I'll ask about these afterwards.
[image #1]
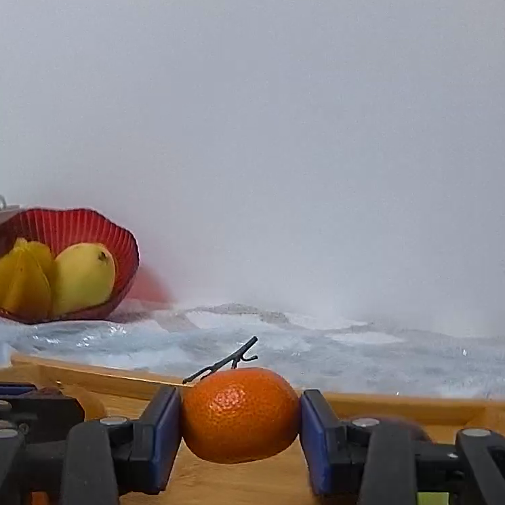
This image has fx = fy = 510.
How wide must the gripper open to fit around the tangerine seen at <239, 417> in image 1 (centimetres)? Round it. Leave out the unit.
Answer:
3
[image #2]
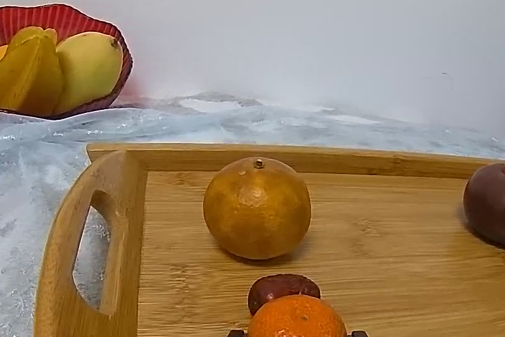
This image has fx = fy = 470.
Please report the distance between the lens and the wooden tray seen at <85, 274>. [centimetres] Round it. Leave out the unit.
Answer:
20
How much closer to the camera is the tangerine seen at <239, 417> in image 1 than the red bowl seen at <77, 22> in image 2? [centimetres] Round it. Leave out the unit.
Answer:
36
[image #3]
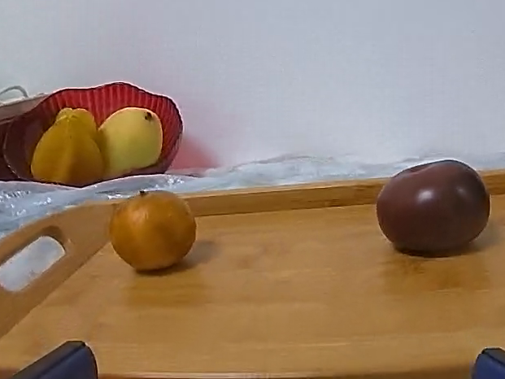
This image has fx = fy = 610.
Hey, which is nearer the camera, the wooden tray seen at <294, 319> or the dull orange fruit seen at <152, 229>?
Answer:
wooden tray
